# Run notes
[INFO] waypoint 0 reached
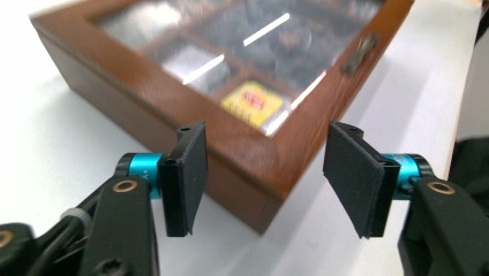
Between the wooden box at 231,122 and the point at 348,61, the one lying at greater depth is the point at 348,61.
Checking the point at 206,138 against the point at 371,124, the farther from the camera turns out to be the point at 371,124.
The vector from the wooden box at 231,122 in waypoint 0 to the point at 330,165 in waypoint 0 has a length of 5.3 cm.
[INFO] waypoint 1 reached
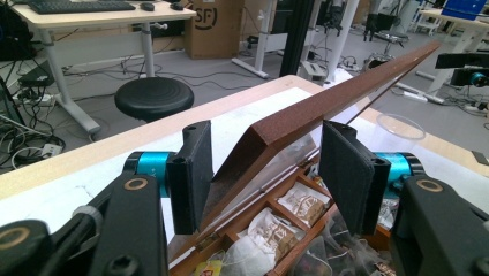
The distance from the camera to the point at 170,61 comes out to 250.4 cm.
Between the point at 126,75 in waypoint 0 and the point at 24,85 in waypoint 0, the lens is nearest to the point at 126,75 in waypoint 0.
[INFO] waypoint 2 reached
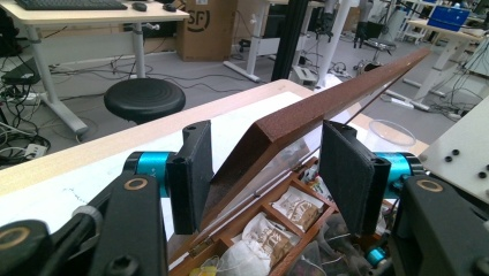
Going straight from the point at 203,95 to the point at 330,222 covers 187.5 cm.
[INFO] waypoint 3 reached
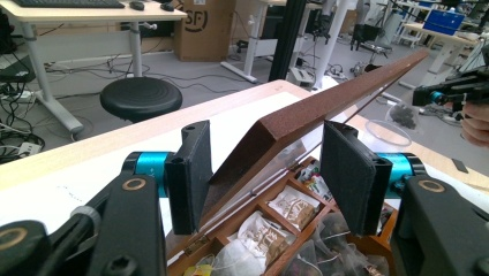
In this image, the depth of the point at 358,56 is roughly 347.9 cm.
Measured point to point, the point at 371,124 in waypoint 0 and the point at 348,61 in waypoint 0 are 8.1 cm apart.
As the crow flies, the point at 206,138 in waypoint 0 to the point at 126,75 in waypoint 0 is 6.3 cm.
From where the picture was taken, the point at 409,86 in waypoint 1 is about 253.1 cm away.
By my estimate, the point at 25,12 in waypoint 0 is 26.5 cm from the camera.
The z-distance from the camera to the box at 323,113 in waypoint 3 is 10.1 cm.
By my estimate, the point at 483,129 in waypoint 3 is 35.2 cm from the camera.
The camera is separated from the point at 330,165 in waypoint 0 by 10.0 cm.
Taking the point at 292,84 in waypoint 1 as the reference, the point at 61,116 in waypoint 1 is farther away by 87.8 cm.
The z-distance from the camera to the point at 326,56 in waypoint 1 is 297.6 cm.
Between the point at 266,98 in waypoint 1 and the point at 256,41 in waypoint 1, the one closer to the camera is the point at 266,98 in waypoint 1.
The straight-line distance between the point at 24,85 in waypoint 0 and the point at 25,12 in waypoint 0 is 12.1 cm.
